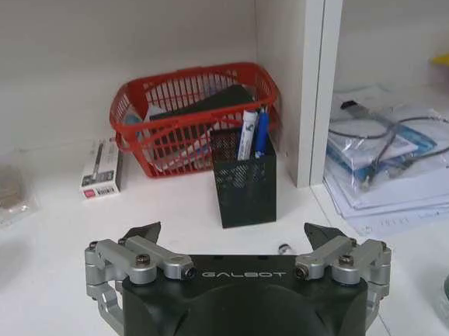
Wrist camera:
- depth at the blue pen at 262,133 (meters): 0.367
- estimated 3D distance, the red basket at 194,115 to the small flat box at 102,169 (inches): 7.6
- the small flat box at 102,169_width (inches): 2.5
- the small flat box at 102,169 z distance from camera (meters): 0.492
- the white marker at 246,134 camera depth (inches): 14.6
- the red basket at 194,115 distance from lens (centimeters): 40.9
